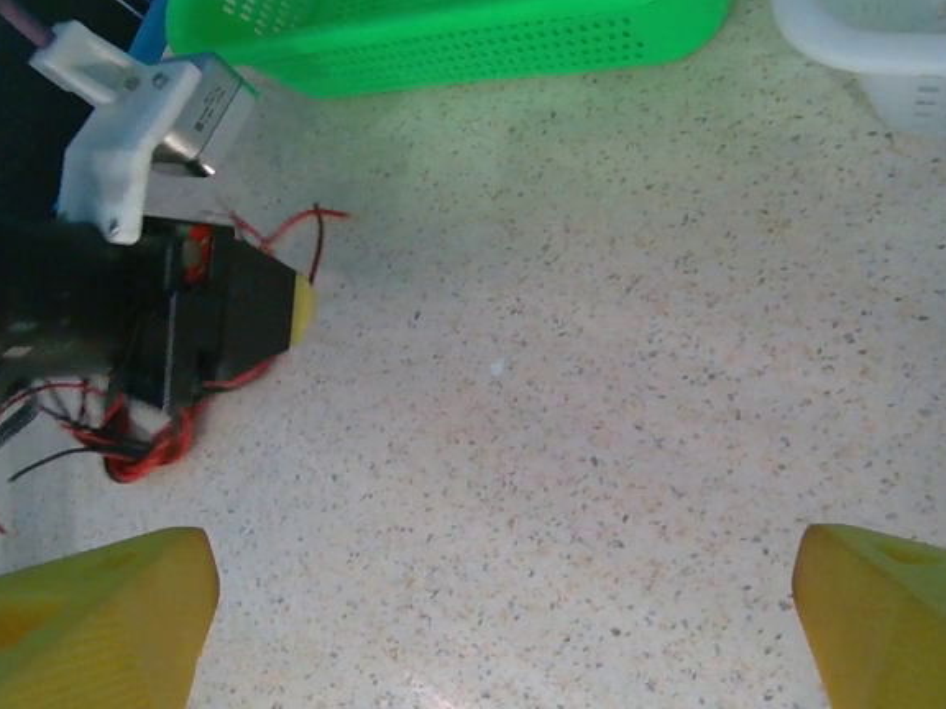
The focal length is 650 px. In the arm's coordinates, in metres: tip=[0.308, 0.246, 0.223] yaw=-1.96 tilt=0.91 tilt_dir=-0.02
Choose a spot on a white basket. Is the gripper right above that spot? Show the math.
White basket: pixel (905, 4)
Where the gripper would land: (716, 565)
Gap right in the picture ≈ 0.115 m
Gap up in the picture ≈ 0.231 m
Picture right, in the arm's axes = (cos(yaw), sin(yaw)) = (cos(-1.96), sin(-1.96)) = (-0.379, -0.925)
Picture up, in the arm's axes = (-sin(yaw), cos(yaw)) = (0.925, -0.379)
Move = gap right × picture right + gap up × picture up = 0.115 × (-0.379, -0.925) + 0.231 × (0.925, -0.379) = (0.170, -0.194) m
Goal = tip + move = (0.308, 0.246) + (0.170, -0.194) = (0.478, 0.052) m
Distance to move = √(0.170² + (-0.194)²) = 0.258 m
Lined up (within 0.02 m)? 0.258 ≥ 0.02, so no
